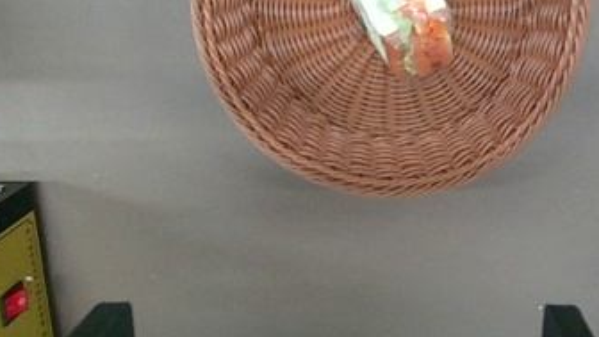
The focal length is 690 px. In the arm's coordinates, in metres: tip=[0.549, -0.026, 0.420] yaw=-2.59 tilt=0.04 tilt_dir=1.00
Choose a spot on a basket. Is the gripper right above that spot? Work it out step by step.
Basket: pixel (302, 79)
Where the gripper would land: (397, 63)
Error right in the image ≈ -0.077 m
Error up in the image ≈ -0.011 m
Image right, in the arm's axes = (cos(yaw), sin(yaw)) = (cos(-2.59), sin(-2.59)) = (-0.852, -0.524)
Image up, in the arm's axes = (-sin(yaw), cos(yaw)) = (0.524, -0.852)
Move = error right · image right + error up · image up = -0.077 · (-0.852, -0.524) + (-0.011) · (0.524, -0.852) = (0.060, 0.050) m
New position = tip + move = (0.549, -0.026) + (0.060, 0.050) = (0.609, 0.024) m
Length of the move = √(0.060² + 0.050²) = 0.078 m
Lined up (within 0.02 m)? 0.078 ≥ 0.02, so no
